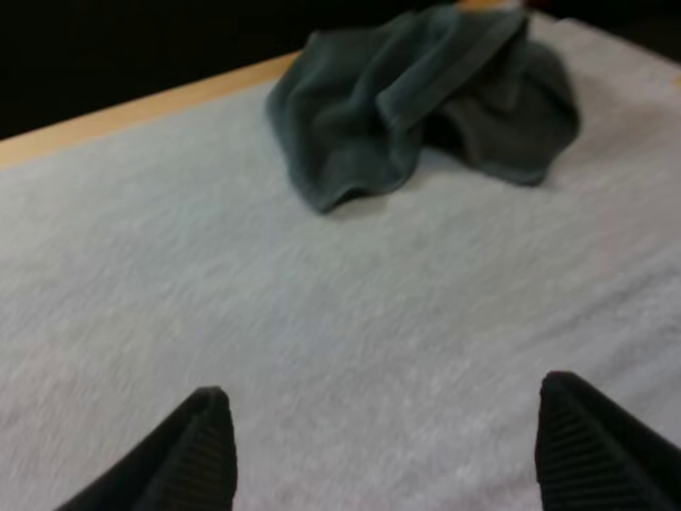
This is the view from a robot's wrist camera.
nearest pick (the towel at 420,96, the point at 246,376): point at 246,376
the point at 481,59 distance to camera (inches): 21.4
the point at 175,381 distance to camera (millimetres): 412
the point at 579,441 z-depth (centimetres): 8.9
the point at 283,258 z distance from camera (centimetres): 49.4
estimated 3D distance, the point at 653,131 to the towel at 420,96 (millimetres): 228
